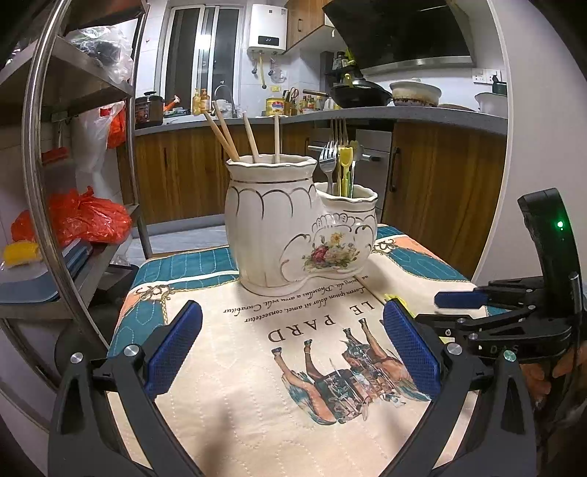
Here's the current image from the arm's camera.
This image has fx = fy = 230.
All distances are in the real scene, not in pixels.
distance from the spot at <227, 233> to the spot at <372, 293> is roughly 0.169m
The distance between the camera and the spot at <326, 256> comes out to 0.234m.
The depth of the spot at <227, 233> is 0.214m.
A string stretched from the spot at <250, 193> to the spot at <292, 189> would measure 0.035m.
